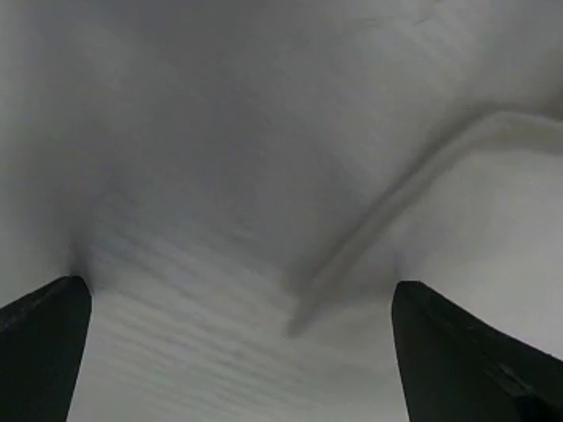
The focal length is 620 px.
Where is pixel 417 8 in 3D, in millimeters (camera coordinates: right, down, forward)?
(26, -38, 118)

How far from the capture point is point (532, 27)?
122 mm

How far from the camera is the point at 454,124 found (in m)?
0.133

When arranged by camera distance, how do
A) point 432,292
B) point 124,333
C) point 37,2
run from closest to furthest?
1. point 37,2
2. point 432,292
3. point 124,333

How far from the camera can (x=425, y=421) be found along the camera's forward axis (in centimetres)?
11.9

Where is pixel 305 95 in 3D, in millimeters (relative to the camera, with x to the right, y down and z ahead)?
(5, -23, 125)

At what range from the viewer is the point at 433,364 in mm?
114

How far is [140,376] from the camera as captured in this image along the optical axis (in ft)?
0.550

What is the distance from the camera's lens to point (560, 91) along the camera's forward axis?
13.1cm

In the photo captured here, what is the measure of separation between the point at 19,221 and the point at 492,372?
0.101 metres

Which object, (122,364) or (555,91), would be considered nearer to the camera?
(555,91)

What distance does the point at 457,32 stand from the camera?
0.121 metres

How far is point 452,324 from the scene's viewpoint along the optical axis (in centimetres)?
10.9

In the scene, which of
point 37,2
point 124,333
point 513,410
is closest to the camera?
point 513,410

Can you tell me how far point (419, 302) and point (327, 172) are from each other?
34 mm

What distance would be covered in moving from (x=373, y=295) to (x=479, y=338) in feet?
0.191

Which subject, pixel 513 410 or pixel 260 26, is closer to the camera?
pixel 513 410

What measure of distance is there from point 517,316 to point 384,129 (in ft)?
0.239

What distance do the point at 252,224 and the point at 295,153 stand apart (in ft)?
0.067

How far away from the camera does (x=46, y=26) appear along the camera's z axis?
0.365 ft

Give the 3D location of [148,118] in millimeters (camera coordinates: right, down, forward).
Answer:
(-27, -19, 124)

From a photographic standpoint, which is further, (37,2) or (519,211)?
(519,211)

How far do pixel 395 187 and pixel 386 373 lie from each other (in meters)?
0.064
